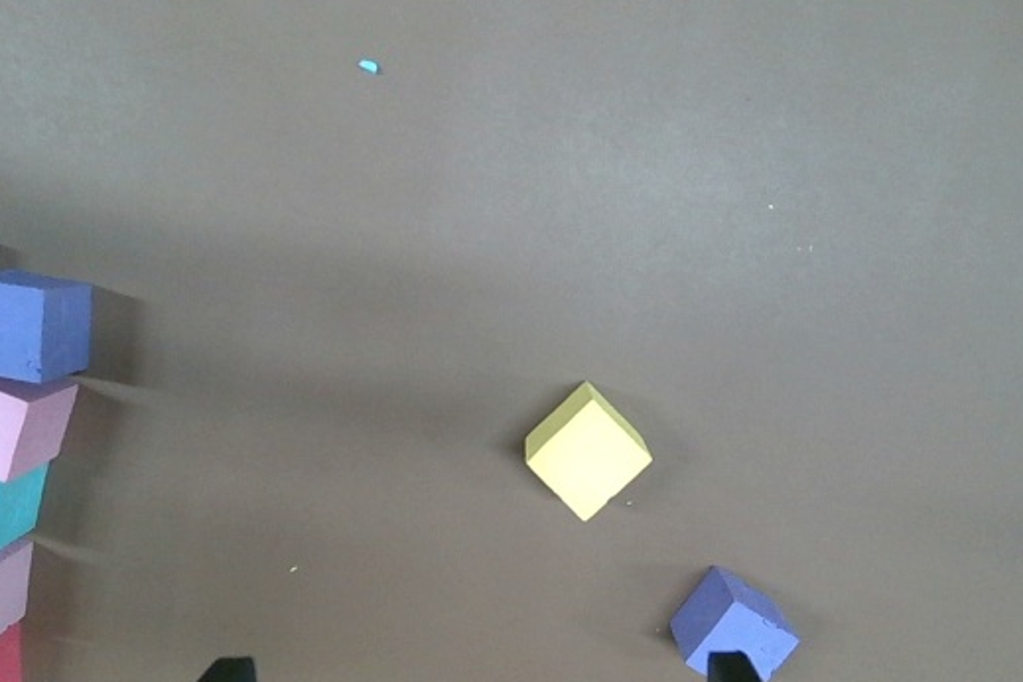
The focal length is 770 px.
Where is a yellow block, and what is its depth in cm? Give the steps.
Position in the image: (584, 450)
Edge pixels: (549, 414), (620, 488)
Apparent span = sqrt((620 - 549)^2 + (488 - 414)^2) = 103 px
Actual span ≈ 7.0 cm
Depth = focal length * actual span / apparent span = 770 * 7.0 / 103 = 52.3 cm
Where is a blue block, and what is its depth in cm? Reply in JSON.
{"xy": [20, 328], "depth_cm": 48.0}
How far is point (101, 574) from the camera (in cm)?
58.0
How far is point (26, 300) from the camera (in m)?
0.477
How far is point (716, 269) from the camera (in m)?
0.537
